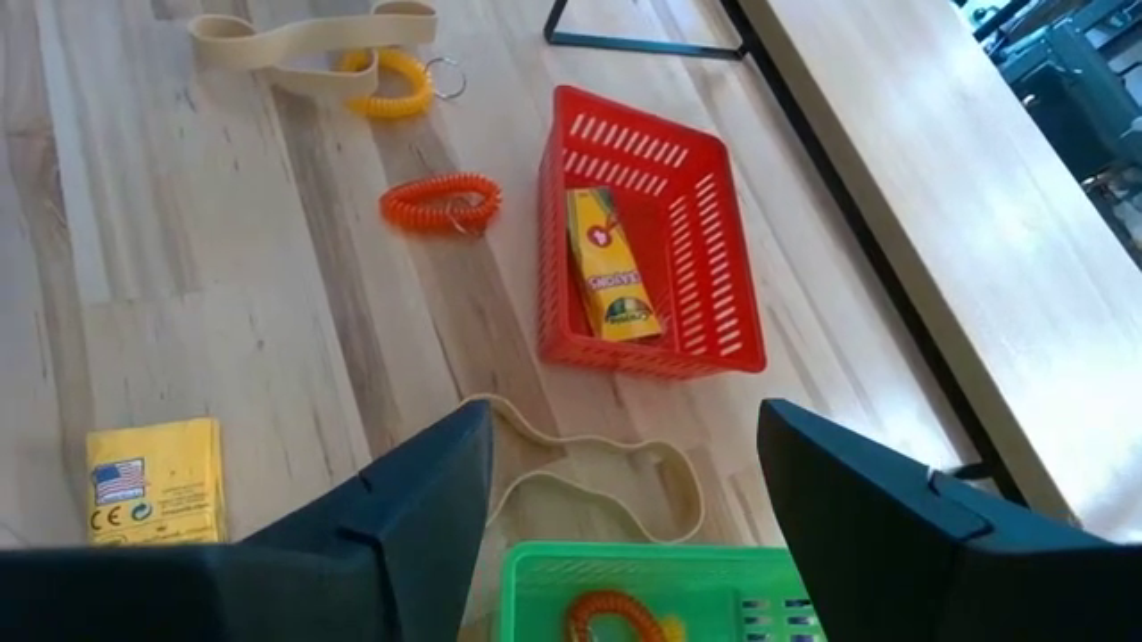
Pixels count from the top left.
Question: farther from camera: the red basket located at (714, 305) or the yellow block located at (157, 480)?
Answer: the red basket

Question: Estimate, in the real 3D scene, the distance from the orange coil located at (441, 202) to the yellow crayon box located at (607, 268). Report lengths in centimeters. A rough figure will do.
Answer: ~10 cm

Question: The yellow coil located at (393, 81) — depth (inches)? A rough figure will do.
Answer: ~13 in

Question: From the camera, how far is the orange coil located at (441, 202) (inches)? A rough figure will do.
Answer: ~12 in

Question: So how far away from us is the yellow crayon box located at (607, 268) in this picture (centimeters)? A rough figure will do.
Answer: ~32 cm

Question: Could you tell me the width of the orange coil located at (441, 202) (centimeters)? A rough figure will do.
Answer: ~3 cm

